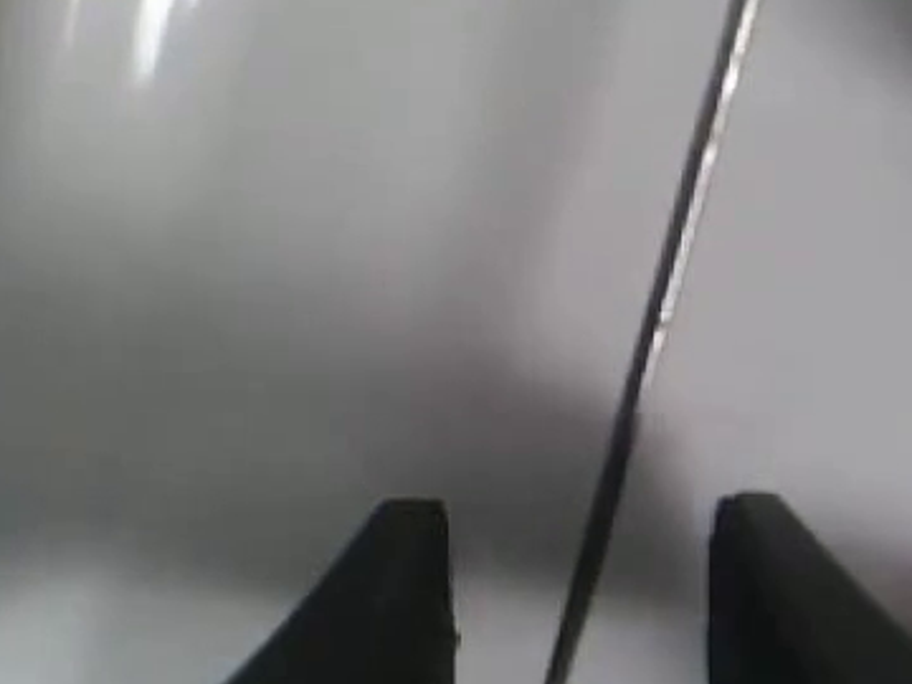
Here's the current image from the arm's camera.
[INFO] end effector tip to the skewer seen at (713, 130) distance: 2 inches
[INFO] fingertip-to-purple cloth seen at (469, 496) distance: Not in frame
